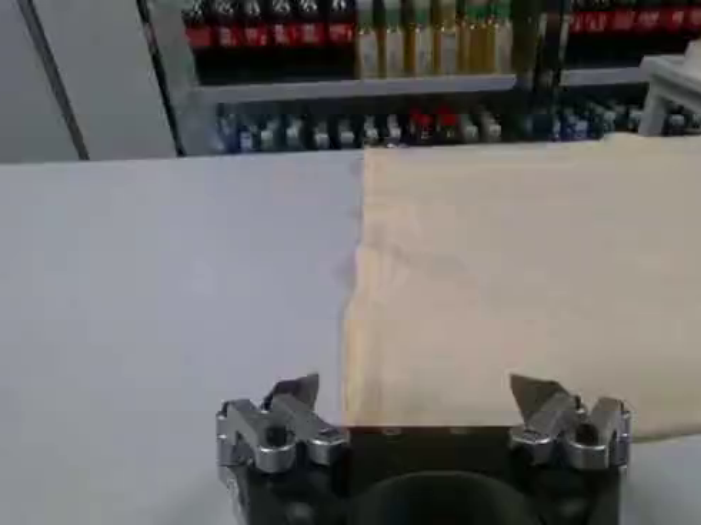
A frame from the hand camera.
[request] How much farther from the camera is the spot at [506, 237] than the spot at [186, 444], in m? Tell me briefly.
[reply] About 0.15 meters further away.
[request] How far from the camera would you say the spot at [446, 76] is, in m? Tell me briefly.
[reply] About 1.25 meters.
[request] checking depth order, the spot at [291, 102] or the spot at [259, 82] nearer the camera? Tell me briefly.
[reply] The spot at [259, 82], by the look of it.
